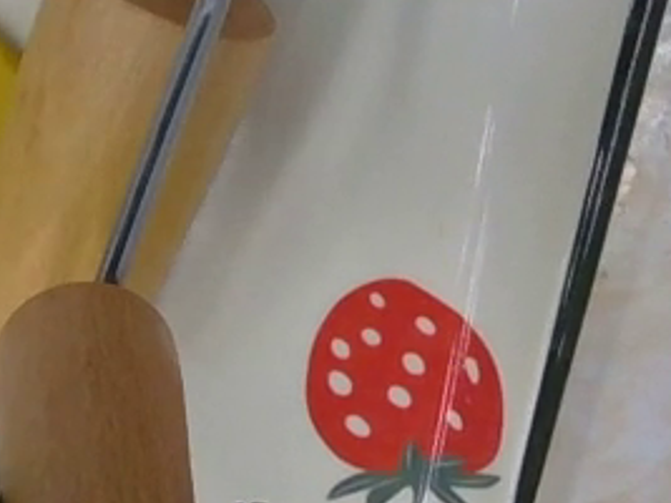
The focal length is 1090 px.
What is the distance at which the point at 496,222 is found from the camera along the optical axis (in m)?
0.226

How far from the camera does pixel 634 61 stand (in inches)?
8.30

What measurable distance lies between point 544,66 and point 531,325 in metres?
0.055

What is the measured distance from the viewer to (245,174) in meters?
0.225

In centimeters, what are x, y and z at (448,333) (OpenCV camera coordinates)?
(2.3, 1.8, 23.9)

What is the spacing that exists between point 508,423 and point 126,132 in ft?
0.376

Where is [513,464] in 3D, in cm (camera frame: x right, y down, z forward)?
(4.0, 4.9, 25.3)

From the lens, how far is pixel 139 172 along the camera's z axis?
0.185 meters

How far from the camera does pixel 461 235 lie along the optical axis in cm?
22.8

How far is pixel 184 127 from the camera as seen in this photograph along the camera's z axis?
0.608ft

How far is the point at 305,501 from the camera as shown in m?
0.264

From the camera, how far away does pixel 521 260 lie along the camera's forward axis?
229 millimetres

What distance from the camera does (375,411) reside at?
250 mm

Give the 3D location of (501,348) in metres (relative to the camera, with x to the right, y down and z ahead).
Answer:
(0.034, 0.021, 0.240)
